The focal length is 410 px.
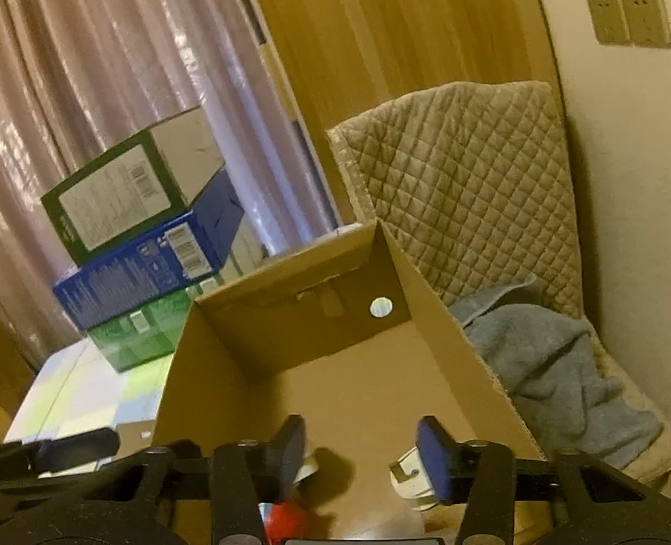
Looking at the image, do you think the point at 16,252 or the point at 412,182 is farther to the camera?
the point at 16,252

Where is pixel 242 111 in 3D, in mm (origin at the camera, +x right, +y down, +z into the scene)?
(-348, -602, 1441)

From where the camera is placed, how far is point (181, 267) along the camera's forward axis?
0.541 m

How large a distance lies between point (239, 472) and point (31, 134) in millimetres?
1828

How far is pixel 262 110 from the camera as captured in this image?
1.451m

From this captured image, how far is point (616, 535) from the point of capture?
4.5 centimetres

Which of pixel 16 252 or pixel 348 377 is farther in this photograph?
pixel 16 252

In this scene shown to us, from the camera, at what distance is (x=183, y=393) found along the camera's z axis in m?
0.317

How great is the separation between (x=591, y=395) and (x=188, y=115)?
31.48 inches

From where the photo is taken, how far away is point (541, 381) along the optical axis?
60.8 centimetres

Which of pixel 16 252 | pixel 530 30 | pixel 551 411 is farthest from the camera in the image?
pixel 16 252

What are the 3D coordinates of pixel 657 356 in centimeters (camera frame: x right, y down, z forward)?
(64.9, 14.7, 64.0)

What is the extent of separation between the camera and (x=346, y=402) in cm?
39.8

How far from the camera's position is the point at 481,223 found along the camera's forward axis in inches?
28.04

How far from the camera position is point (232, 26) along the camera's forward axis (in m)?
1.281

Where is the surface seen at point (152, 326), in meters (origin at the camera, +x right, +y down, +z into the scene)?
(-0.277, 0.074, 0.582)

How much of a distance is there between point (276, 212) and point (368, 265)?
1265 mm

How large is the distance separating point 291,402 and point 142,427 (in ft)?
0.636

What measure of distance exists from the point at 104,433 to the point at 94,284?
40.6 cm

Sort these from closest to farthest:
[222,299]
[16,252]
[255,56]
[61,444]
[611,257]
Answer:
[61,444] < [222,299] < [611,257] < [255,56] < [16,252]

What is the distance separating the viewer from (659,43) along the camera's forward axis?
0.387 metres

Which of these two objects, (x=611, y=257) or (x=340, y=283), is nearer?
(x=340, y=283)

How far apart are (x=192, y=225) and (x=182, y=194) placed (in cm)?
4.2
